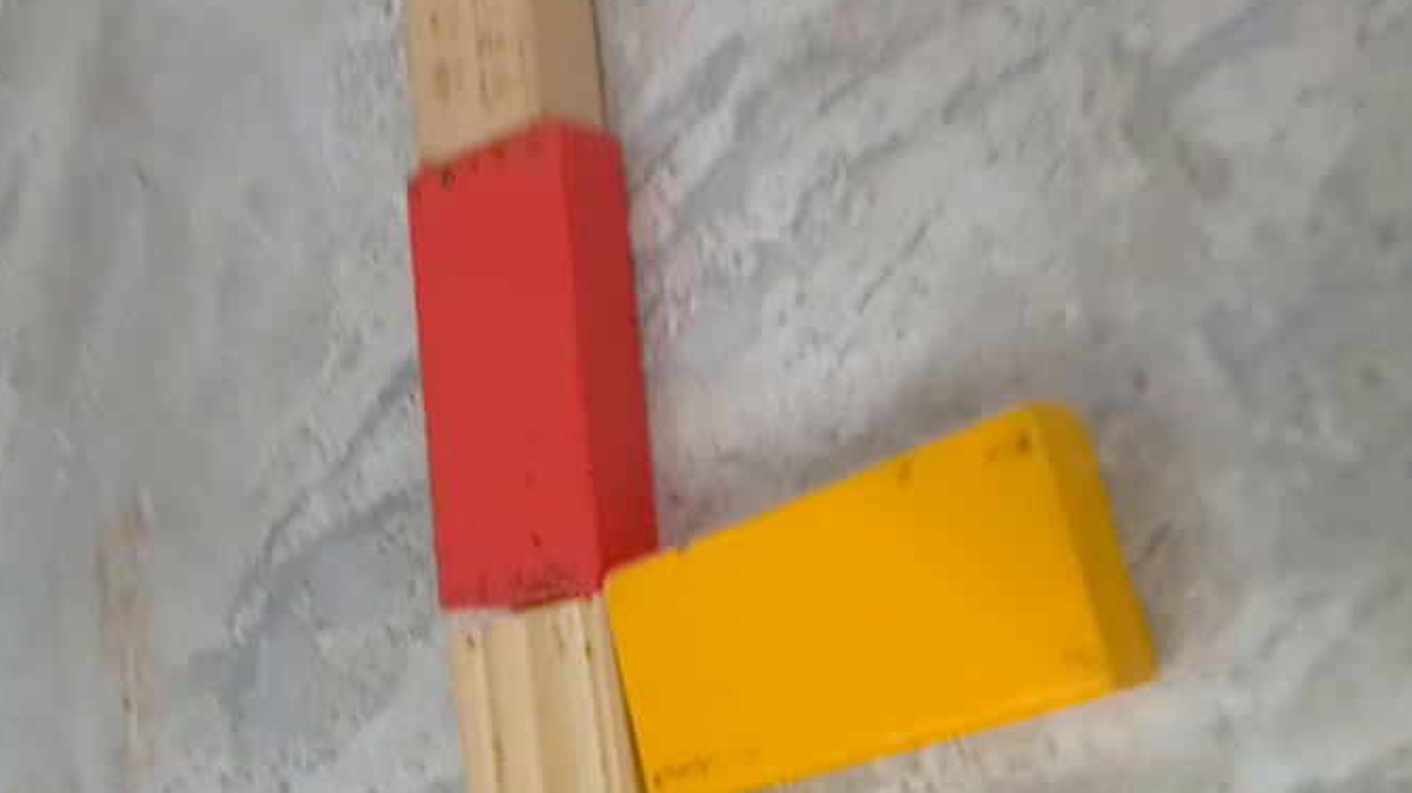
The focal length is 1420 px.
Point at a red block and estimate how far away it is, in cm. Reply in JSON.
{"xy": [518, 211], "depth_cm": 19.4}
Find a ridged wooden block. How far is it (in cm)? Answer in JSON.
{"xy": [547, 739], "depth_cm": 18.8}
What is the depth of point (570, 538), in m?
0.186
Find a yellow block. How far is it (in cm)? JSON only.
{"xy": [898, 614], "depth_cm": 15.6}
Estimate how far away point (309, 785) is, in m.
0.239
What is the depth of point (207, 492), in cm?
25.9
